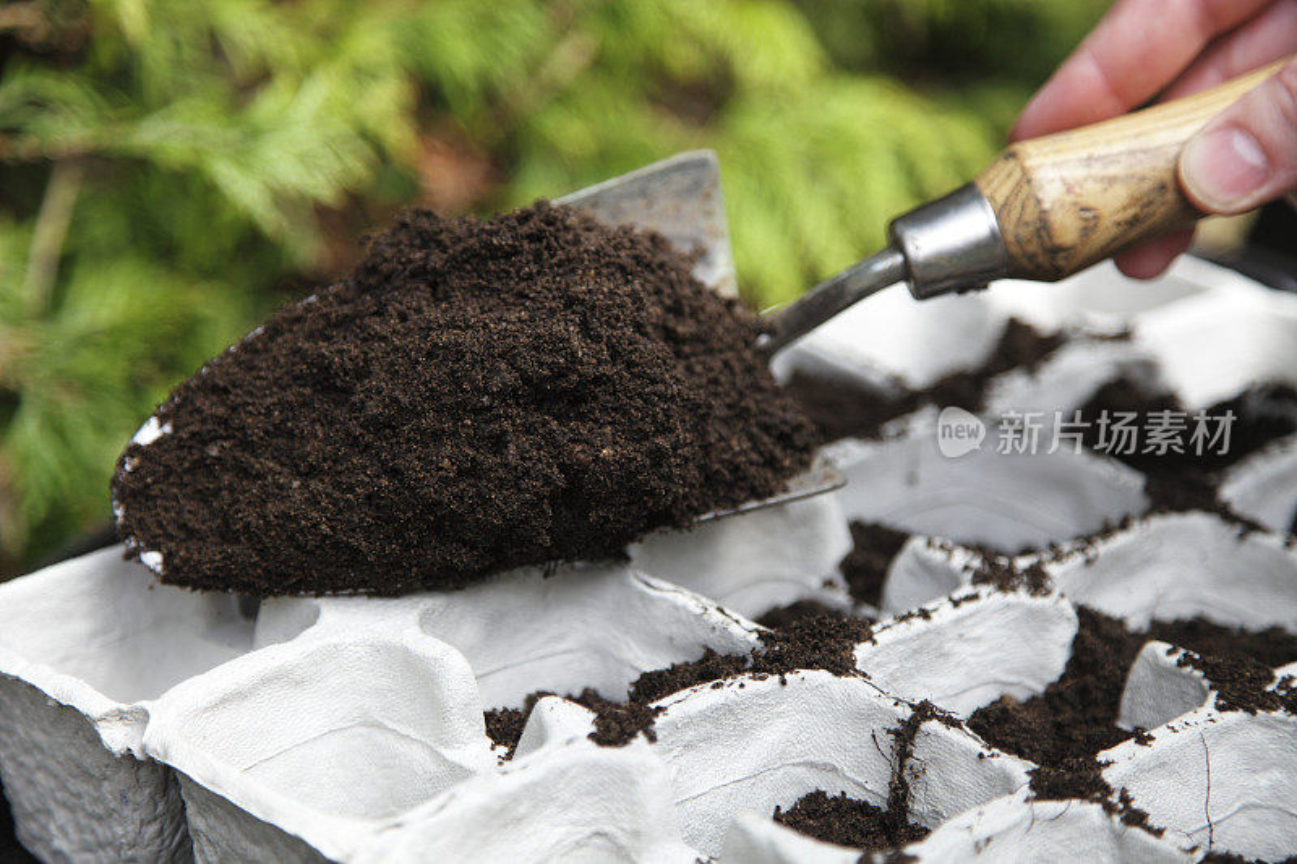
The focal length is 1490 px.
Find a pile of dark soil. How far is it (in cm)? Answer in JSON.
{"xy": [464, 417], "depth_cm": 29.9}
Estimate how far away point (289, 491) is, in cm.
30.1
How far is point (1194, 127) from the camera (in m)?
0.339
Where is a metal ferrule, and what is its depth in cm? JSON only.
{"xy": [950, 243], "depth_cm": 33.4}
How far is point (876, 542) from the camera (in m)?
0.369
